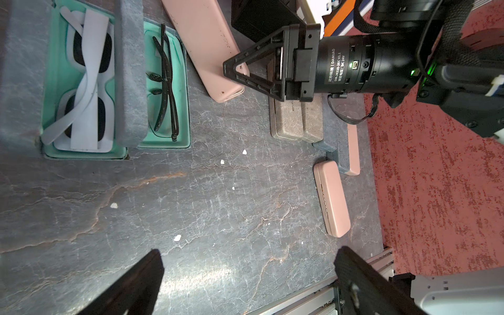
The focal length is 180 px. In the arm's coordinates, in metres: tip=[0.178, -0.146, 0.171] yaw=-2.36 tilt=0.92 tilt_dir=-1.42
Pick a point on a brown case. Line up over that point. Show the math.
Brown case: pixel (328, 179)
Going straight down, the gripper lands at: (169, 224)
Offset right in the picture ≈ 0.330 m
Offset up in the picture ≈ 0.070 m
Picture right, in the arm's axes = (cos(yaw), sin(yaw)) = (cos(-2.36), sin(-2.36)) = (-0.710, -0.704)
Picture up, in the arm's axes = (-sin(yaw), cos(yaw)) = (0.704, -0.710)
Move = offset right × picture right + offset up × picture up = 0.330 × (-0.710, -0.704) + 0.070 × (0.704, -0.710) = (-0.185, -0.282) m
New position = tip + move = (0.178, -0.146) + (-0.185, -0.282) = (-0.007, -0.428) m
Length of the move = √((-0.185)² + (-0.282)²) = 0.337 m
Lined up before the move (within 0.02 m)? 0.337 ≥ 0.02, so no
